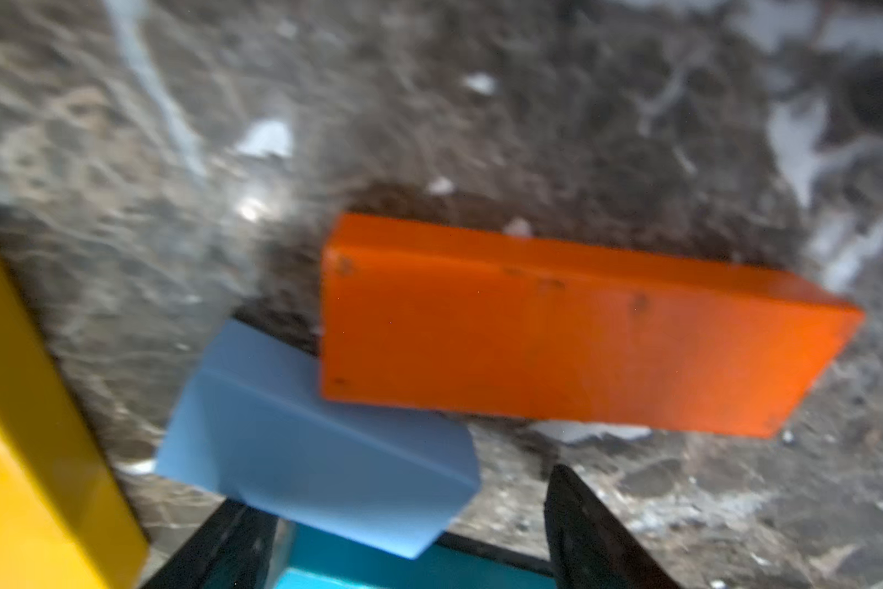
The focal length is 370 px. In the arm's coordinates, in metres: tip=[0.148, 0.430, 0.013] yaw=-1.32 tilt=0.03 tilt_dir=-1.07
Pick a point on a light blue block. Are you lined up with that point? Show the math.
Light blue block: pixel (365, 472)
Where the gripper would land: (412, 476)
Offset right in the picture ≈ -0.010 m
Offset up in the picture ≈ 0.023 m
Picture right, in the arm's axes = (cos(yaw), sin(yaw)) = (cos(-1.32), sin(-1.32)) = (0.248, -0.969)
Picture up, in the arm's axes = (-sin(yaw), cos(yaw)) = (0.969, 0.248)
Move = offset right · picture right + offset up · picture up = -0.010 · (0.248, -0.969) + 0.023 · (0.969, 0.248) = (0.020, 0.015) m
Goal = tip + move = (0.148, 0.430) + (0.020, 0.015) = (0.168, 0.445) m
Distance to move = √(0.020² + 0.015²) = 0.025 m
Lined up (within 0.02 m)? 0.025 ≥ 0.02, so no
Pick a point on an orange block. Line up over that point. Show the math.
Orange block: pixel (486, 323)
Where the gripper would land: (412, 476)
Offset right in the picture ≈ 0.011 m
Offset up in the picture ≈ 0.054 m
Picture right, in the arm's axes = (cos(yaw), sin(yaw)) = (cos(-1.32), sin(-1.32)) = (0.248, -0.969)
Picture up, in the arm's axes = (-sin(yaw), cos(yaw)) = (0.969, 0.248)
Move = offset right · picture right + offset up · picture up = 0.011 · (0.248, -0.969) + 0.054 · (0.969, 0.248) = (0.055, 0.003) m
Goal = tip + move = (0.148, 0.430) + (0.055, 0.003) = (0.203, 0.433) m
Distance to move = √(0.055² + 0.003²) = 0.055 m
Lined up before the move (within 0.02 m)? 0.055 ≥ 0.02, so no
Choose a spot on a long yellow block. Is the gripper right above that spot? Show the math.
Long yellow block: pixel (1, 482)
Where the gripper would land: (412, 476)
Offset right in the picture ≈ -0.078 m
Offset up in the picture ≈ 0.022 m
Picture right, in the arm's axes = (cos(yaw), sin(yaw)) = (cos(-1.32), sin(-1.32)) = (0.248, -0.969)
Picture up, in the arm's axes = (-sin(yaw), cos(yaw)) = (0.969, 0.248)
Move = offset right · picture right + offset up · picture up = -0.078 · (0.248, -0.969) + 0.022 · (0.969, 0.248) = (0.002, 0.081) m
Goal = tip + move = (0.148, 0.430) + (0.002, 0.081) = (0.150, 0.511) m
Distance to move = √(0.002² + 0.081²) = 0.081 m
Lined up (within 0.02 m)? 0.081 ≥ 0.02, so no
